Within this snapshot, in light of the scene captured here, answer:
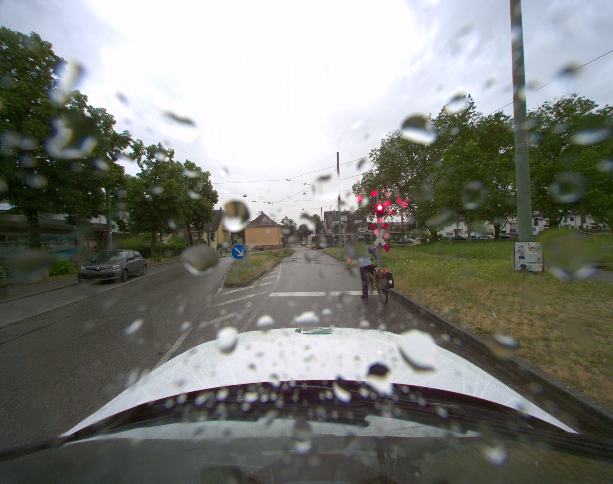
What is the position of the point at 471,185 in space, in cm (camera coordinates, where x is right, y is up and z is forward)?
(1445, 485, 2058)

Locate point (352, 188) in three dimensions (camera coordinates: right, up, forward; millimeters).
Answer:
(1808, 2213, 9916)

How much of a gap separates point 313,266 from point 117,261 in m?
9.72

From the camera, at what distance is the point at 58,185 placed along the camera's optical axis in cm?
1299

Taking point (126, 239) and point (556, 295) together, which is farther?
point (126, 239)

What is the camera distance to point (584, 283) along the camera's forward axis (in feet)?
18.0

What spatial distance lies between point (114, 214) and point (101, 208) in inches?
189

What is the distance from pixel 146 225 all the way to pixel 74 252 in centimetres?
631

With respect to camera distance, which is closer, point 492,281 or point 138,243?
point 492,281

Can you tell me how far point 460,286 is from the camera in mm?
6047

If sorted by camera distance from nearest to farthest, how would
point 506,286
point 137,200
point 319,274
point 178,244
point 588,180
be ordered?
point 506,286, point 319,274, point 137,200, point 588,180, point 178,244

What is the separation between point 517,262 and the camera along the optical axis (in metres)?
6.92

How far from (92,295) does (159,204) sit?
16.4 metres

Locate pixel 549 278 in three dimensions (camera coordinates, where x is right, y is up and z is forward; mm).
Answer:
(6231, -976, 5973)

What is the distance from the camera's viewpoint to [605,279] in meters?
6.36

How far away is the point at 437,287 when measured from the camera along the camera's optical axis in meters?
6.27

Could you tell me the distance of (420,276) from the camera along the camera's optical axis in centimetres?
705

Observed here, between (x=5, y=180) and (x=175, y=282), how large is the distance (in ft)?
35.9

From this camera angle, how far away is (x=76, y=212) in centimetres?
1565

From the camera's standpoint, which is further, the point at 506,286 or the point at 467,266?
the point at 467,266

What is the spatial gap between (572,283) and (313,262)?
12582 millimetres

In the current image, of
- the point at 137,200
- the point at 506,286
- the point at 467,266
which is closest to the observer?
the point at 506,286

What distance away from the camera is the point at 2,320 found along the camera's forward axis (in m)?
5.56
